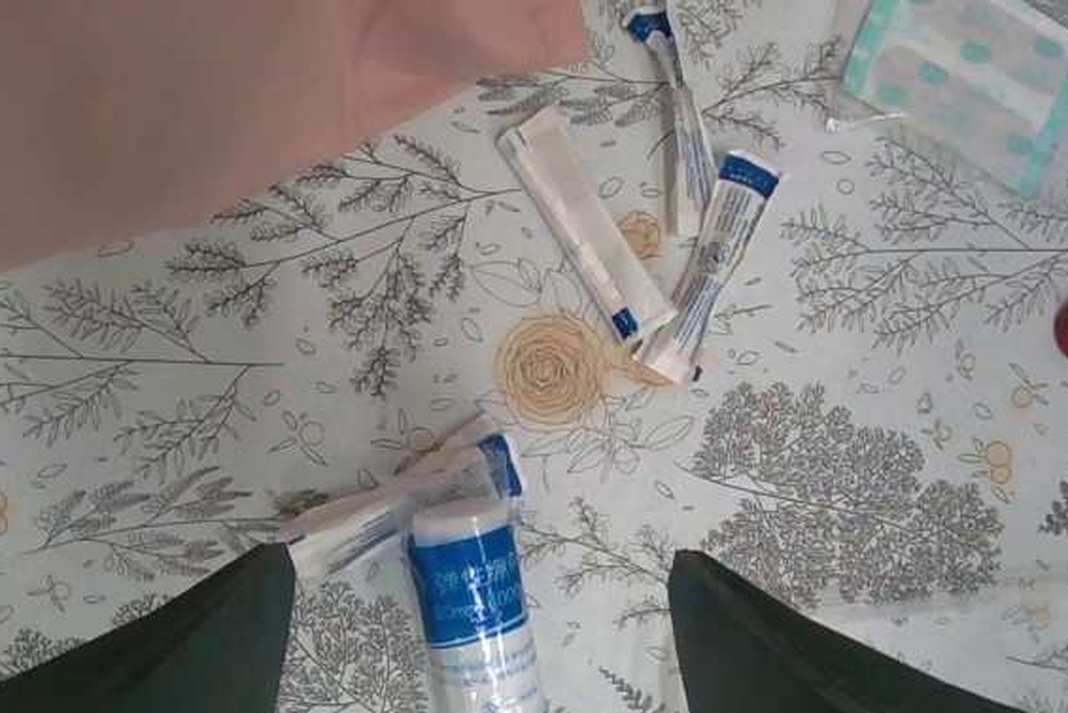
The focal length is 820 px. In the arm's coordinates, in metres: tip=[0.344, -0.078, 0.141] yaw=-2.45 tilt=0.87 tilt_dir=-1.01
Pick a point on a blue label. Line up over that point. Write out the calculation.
Blue label: at (465, 572)
Spot straight below the gripper: (439, 520)
Gap right in the image ≈ 0.008 m
Gap up in the image ≈ -0.016 m
Image right, in the arm's axes = (cos(yaw), sin(yaw)) = (cos(-2.45), sin(-2.45)) = (-0.770, -0.638)
Image up, in the arm's axes = (-sin(yaw), cos(yaw)) = (0.638, -0.770)
Move = gap right × image right + gap up × image up = 0.008 × (-0.770, -0.638) + (-0.016) × (0.638, -0.770) = (-0.016, 0.007) m
Target = tip + move = (0.344, -0.078) + (-0.016, 0.007) = (0.328, -0.071) m
Length of the move = √((-0.016)² + 0.007²) = 0.017 m
Lined up before the move (within 0.02 m)? 0.017 < 0.02, so yes
